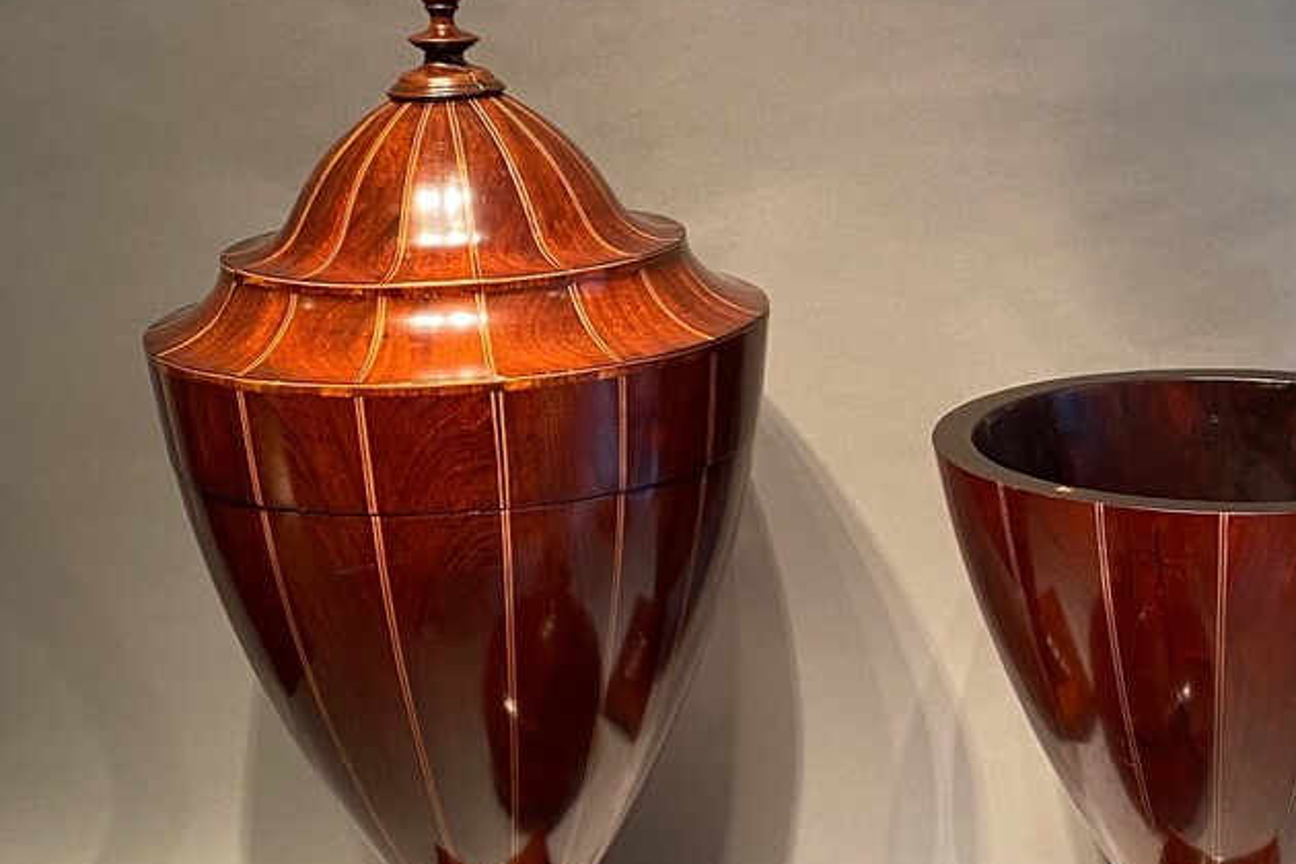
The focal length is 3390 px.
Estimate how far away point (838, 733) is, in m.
2.023
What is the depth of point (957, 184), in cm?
189.1
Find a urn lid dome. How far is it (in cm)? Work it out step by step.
Pixel: (451, 245)
Edges: (155, 326), (753, 289)
Span in pixels = √((753 - 155)² + (326 - 289)²) = 599 px
Actual span ≈ 29.1 cm
Depth = focal length · actual span / span in pixels = 3390 · 29.1 / 599 = 164.7 cm
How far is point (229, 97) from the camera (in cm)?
189.1
